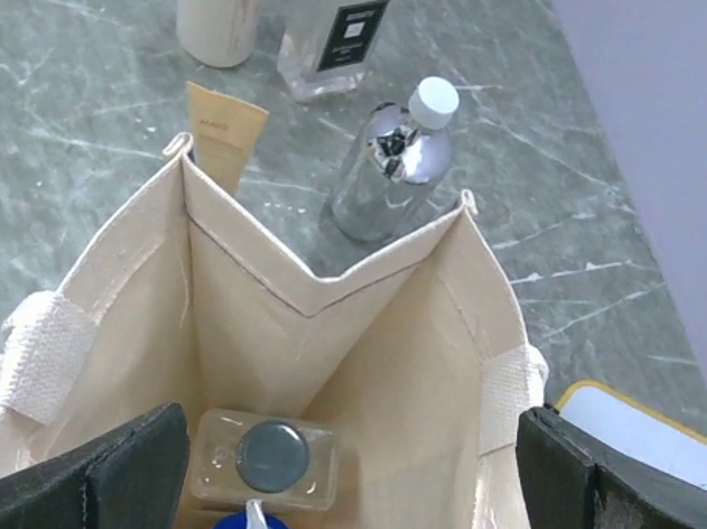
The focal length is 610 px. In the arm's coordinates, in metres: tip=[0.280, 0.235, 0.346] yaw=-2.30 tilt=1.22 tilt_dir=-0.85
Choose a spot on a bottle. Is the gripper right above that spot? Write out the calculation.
Bottle: pixel (397, 161)
Going straight down, the gripper lands at: (266, 475)
Gap right in the image ≈ 0.093 m
Gap up in the image ≈ 0.239 m
Image right, in the arm's axes = (cos(yaw), sin(yaw)) = (cos(-2.30), sin(-2.30)) = (-0.666, -0.746)
Image up, in the arm's axes = (-sin(yaw), cos(yaw)) = (0.746, -0.666)
Move = gap right × image right + gap up × image up = 0.093 × (-0.666, -0.746) + 0.239 × (0.746, -0.666) = (0.116, -0.229) m
New position = tip + move = (0.280, 0.235) + (0.116, -0.229) = (0.396, 0.006) m
Distance to move = √(0.116² + (-0.229)²) = 0.257 m
Lined up (within 0.02 m)? 0.257 ≥ 0.02, so no
